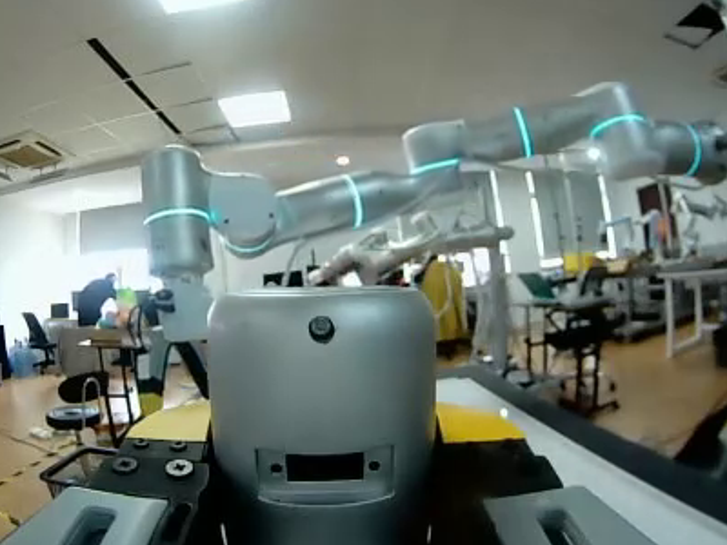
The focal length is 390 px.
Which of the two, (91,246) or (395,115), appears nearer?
(395,115)

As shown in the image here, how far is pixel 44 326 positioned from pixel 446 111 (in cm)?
598.1

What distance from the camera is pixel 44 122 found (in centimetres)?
237.8

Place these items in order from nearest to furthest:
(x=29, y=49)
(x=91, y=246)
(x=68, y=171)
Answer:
(x=29, y=49) < (x=68, y=171) < (x=91, y=246)

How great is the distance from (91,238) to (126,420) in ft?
11.682

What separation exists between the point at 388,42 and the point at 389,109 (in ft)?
3.842

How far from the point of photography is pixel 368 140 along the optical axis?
409.0cm

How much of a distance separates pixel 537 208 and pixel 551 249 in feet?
2.092

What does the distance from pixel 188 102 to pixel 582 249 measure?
15.952 feet

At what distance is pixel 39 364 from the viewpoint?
3.666 metres

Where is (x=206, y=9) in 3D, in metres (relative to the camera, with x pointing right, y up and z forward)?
(-0.908, 1.544, 1.744)

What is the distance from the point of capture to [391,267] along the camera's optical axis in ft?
5.931

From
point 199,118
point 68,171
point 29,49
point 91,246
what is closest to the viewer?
point 29,49

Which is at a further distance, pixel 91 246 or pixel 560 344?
pixel 91 246

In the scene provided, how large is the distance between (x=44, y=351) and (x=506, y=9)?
628.8 cm

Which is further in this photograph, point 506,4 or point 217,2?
point 506,4

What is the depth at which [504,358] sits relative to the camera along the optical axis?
2.335 meters

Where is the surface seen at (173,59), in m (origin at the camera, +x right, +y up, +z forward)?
(-1.317, 1.486, 2.154)

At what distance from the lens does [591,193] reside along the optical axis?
456.2 centimetres

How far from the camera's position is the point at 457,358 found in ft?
13.236

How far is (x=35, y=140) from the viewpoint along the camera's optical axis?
102.56 inches

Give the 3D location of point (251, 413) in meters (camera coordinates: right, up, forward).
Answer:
(-0.023, -0.031, 0.076)

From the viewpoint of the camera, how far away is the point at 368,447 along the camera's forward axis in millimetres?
77
